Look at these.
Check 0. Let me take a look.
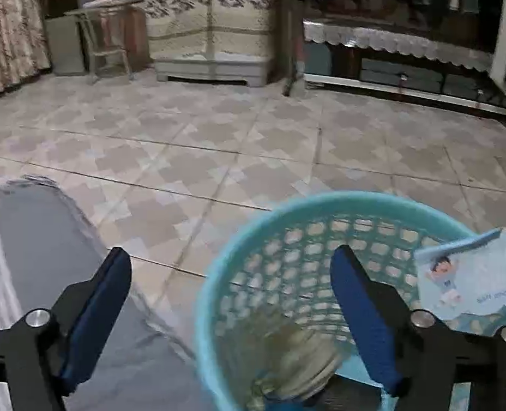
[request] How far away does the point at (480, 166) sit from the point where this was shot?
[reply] The scene depth at the point at (480, 166) is 126 centimeters.
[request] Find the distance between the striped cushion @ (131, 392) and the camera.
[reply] The striped cushion @ (131, 392) appears at a camera distance of 17 centimeters.
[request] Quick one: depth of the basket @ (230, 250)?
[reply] The scene depth at the basket @ (230, 250) is 24 centimeters.
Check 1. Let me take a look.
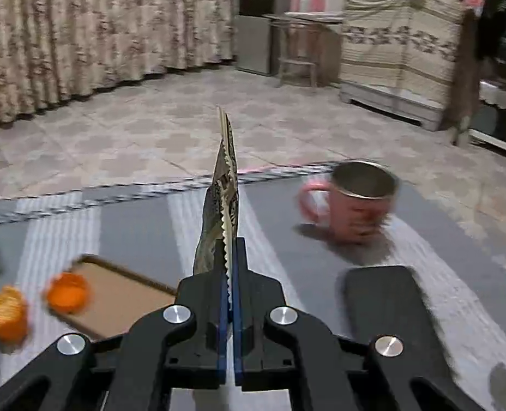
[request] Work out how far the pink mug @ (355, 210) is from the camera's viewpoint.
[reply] The distance from the camera to the pink mug @ (355, 210) is 32 centimeters.
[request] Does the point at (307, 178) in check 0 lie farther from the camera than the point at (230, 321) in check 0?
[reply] yep
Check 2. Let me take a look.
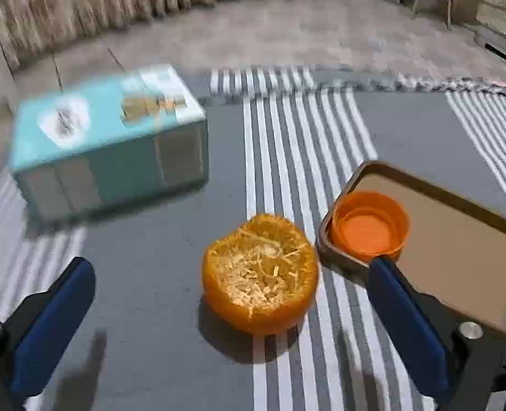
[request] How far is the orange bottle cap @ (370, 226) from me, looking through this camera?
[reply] Measured from the camera, the orange bottle cap @ (370, 226) is 17 centimeters away.
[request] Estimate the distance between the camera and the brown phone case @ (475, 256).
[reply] From where the picture was taken, the brown phone case @ (475, 256) is about 15 centimeters away.
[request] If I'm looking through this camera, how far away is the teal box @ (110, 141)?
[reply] The teal box @ (110, 141) sits 15 centimeters from the camera.
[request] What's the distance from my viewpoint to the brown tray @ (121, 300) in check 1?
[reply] The brown tray @ (121, 300) in check 1 is at a depth of 27 centimeters.
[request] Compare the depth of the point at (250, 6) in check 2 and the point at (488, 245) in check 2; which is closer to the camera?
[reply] In the depth comparison of the point at (250, 6) in check 2 and the point at (488, 245) in check 2, the closer one is the point at (488, 245) in check 2.
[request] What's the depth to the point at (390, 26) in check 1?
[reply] Along the camera's viewing axis, the point at (390, 26) in check 1 is 171 centimeters out.
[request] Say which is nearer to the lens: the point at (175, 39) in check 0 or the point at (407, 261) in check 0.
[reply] Of the point at (175, 39) in check 0 and the point at (407, 261) in check 0, the camera is closer to the point at (407, 261) in check 0.
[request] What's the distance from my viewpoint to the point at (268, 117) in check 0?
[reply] The distance between the lens and the point at (268, 117) in check 0 is 157 centimeters.
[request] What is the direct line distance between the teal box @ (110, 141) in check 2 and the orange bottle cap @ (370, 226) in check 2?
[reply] Measured in 3D, the distance from the teal box @ (110, 141) in check 2 to the orange bottle cap @ (370, 226) in check 2 is 14 centimeters.
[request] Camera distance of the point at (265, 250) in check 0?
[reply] Seen from the camera, the point at (265, 250) in check 0 lies at a depth of 27 centimeters.
